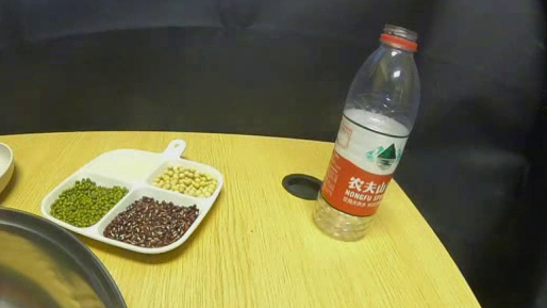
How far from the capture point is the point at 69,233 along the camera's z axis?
16.9cm

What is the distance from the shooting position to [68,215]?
279 millimetres

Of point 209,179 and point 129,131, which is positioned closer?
point 209,179

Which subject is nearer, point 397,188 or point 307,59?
point 397,188

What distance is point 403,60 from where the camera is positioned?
0.907 feet

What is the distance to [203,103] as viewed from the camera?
52.5cm

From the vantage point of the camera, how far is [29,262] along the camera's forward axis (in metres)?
0.169

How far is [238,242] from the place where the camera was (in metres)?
0.304

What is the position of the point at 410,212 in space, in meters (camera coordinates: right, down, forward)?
(0.177, 0.073, 0.408)

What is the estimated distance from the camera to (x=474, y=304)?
0.900ft

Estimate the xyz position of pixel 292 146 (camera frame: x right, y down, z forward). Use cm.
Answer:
(2.9, -1.4, 53.5)

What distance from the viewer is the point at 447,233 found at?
70.7 centimetres

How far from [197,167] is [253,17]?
0.913ft

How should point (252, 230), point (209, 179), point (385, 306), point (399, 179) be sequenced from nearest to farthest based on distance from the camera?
point (385, 306) < point (252, 230) < point (209, 179) < point (399, 179)

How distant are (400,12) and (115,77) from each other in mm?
474

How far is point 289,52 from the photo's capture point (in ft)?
1.689

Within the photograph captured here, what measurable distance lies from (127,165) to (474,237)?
77.0 cm

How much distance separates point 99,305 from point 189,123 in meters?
0.420

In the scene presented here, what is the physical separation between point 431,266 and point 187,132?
15.81 inches

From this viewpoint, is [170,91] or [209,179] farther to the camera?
[170,91]

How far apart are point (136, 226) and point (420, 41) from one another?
0.549 meters

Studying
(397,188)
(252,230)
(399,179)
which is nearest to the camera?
(252,230)

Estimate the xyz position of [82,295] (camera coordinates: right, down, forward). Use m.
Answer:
(-0.105, 0.087, 0.153)
